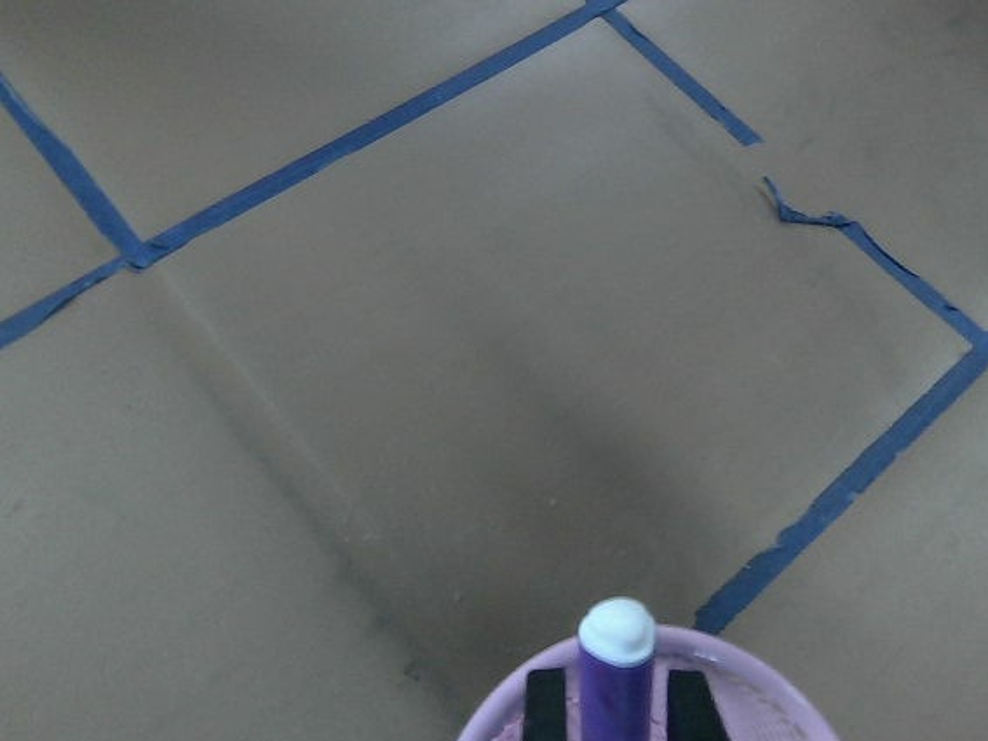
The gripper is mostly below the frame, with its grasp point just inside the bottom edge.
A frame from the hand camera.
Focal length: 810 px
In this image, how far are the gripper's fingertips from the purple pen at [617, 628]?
It measures 1.1 in.

